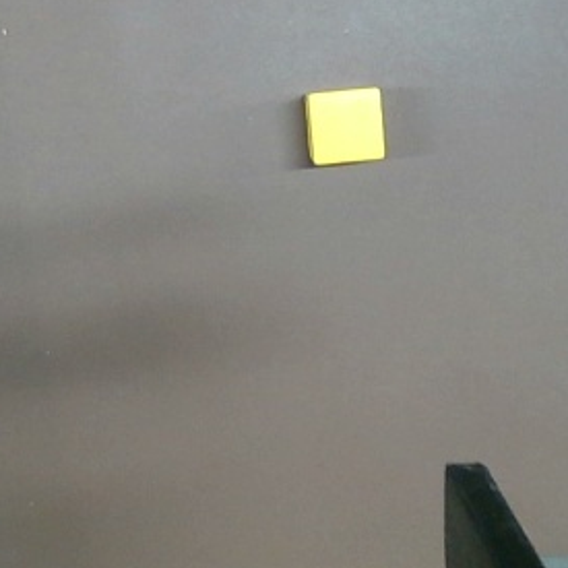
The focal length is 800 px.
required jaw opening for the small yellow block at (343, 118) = 5 centimeters
